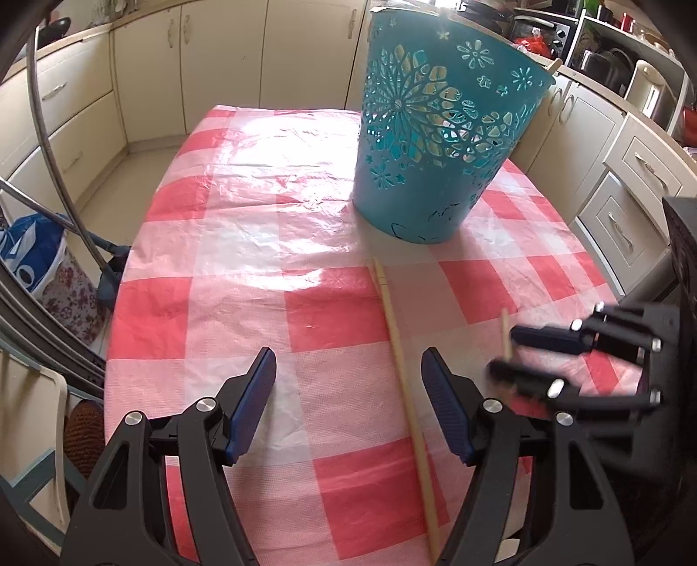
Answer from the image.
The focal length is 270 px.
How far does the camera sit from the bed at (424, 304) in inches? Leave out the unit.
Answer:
bed not visible
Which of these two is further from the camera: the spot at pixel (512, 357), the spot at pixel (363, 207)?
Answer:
spot at pixel (363, 207)
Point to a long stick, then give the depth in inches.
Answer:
(403, 375), 5.4 in
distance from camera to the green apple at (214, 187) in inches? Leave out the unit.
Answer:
not in this picture
